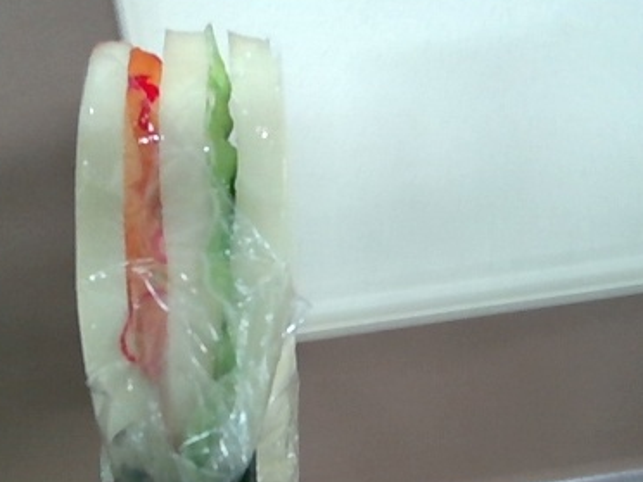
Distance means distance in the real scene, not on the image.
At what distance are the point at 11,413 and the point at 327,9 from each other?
260 mm

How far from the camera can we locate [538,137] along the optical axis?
12.59 inches

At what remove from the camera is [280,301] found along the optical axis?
149mm

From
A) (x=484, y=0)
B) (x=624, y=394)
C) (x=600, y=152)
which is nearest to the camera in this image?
(x=484, y=0)

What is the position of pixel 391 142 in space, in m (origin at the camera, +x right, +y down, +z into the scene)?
(0.032, -0.046, 0.314)

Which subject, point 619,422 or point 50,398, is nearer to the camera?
point 50,398

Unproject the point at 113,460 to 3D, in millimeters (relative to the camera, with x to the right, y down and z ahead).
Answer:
(-40, 42, 128)

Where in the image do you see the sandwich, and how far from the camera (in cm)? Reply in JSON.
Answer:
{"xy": [184, 258], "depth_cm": 14.0}

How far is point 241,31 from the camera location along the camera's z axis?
0.291 metres

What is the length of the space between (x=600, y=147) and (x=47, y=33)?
259mm

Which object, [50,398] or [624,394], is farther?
[624,394]

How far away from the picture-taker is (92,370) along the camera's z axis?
0.133 m

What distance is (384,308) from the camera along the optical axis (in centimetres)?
34.1

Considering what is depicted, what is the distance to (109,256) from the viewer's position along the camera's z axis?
139 millimetres

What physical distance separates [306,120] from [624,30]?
0.488ft

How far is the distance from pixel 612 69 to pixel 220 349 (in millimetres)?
254

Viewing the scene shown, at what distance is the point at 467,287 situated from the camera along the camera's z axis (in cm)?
34.1

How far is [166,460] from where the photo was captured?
127 mm
